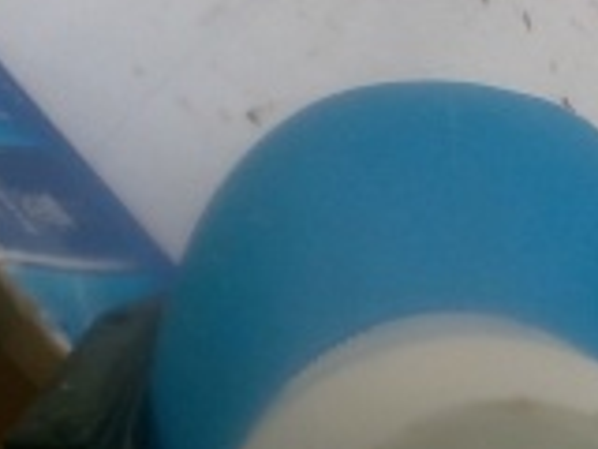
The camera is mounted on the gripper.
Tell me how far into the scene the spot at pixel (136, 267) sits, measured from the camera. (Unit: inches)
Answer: ~13 inches.
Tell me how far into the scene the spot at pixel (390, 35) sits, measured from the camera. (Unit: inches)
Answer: ~15 inches.
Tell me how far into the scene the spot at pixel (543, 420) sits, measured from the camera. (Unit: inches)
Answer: ~2 inches.
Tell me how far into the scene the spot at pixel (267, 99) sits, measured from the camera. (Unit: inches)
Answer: ~15 inches.
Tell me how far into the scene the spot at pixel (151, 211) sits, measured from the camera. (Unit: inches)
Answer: ~15 inches.
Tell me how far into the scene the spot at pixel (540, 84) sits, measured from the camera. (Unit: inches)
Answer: ~15 inches.
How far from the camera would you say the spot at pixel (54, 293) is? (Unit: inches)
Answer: ~9 inches.
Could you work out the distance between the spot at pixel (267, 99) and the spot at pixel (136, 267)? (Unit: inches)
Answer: ~4 inches.
